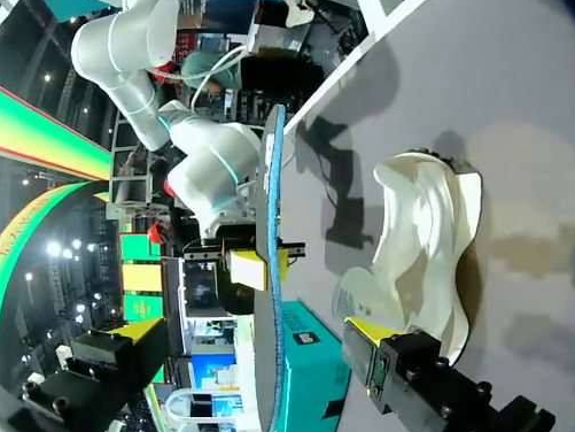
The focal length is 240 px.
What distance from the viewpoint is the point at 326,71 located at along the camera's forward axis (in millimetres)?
2134

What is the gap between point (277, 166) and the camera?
0.479 feet

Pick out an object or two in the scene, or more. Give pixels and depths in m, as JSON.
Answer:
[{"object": "shoe", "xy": [424, 248], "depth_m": 0.188}, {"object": "insole", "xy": [274, 293], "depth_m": 0.147}]

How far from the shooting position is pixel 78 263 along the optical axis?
4.21m

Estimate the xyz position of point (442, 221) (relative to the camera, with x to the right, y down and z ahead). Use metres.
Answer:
(0.141, 0.002, 0.188)

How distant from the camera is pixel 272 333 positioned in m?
0.14

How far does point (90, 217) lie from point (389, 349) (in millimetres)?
6890

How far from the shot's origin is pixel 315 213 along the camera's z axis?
0.67 metres

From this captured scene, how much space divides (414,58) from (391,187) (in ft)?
0.76

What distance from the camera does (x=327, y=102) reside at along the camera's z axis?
1.901ft

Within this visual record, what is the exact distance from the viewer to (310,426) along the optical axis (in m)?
0.40

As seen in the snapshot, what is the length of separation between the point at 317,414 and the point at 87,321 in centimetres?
681.2

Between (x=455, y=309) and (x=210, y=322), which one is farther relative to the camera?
(x=210, y=322)

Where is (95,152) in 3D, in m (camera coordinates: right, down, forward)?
(-4.358, -1.597, 4.197)

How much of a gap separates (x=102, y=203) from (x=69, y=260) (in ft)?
6.53

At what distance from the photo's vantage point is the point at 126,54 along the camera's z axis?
0.26 metres

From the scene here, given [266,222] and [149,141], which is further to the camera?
[149,141]

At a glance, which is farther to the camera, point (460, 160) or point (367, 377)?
point (460, 160)
